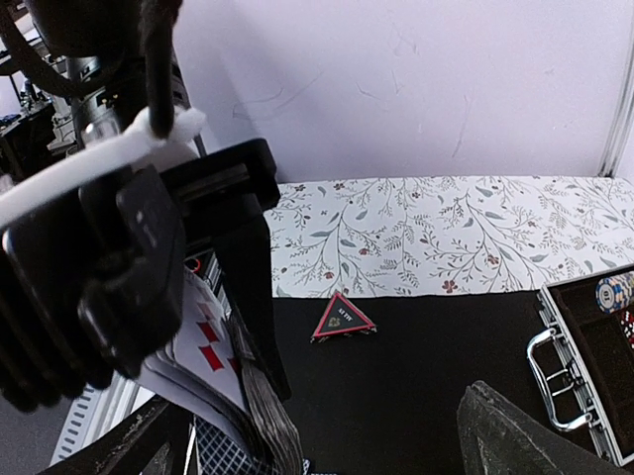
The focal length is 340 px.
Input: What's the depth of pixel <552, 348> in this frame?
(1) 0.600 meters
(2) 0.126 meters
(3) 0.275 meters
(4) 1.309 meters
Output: 3
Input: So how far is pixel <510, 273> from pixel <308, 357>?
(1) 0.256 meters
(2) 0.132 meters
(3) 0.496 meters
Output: 1
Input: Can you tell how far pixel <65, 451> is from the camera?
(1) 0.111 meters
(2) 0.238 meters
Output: 2
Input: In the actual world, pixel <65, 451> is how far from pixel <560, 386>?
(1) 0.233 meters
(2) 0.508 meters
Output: 2
